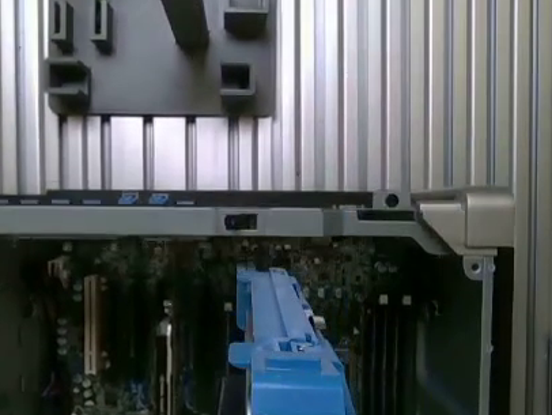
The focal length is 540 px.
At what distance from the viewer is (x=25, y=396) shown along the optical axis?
1.368 ft

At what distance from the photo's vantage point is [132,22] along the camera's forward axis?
19.10 inches

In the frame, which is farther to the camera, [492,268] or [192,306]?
[192,306]

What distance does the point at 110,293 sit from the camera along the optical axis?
0.469m

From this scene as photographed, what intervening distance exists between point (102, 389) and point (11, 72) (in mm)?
302

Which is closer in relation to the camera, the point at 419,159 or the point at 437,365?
the point at 437,365

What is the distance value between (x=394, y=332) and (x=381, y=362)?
0.097 ft

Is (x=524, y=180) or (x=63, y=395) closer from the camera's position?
(x=63, y=395)

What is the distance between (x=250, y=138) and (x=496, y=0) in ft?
0.865

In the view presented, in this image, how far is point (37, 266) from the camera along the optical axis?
43.3 cm

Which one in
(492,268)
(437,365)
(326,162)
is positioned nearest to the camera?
(492,268)

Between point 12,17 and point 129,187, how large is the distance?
0.190m

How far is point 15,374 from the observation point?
39.9cm

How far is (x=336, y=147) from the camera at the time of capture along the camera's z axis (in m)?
0.504

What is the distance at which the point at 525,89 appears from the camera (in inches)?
20.53

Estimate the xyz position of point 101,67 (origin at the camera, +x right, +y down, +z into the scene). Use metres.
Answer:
(-0.158, -0.127, 0.482)

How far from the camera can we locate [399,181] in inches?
19.93

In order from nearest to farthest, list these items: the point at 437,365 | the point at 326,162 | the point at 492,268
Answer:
the point at 492,268 → the point at 437,365 → the point at 326,162

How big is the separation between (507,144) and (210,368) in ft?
1.122

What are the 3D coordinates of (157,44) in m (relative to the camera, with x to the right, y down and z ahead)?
(-0.108, -0.147, 0.487)

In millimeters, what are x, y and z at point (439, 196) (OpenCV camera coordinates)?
(111, -7, 376)

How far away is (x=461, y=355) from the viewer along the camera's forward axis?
39.6 centimetres

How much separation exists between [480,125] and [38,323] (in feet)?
1.425
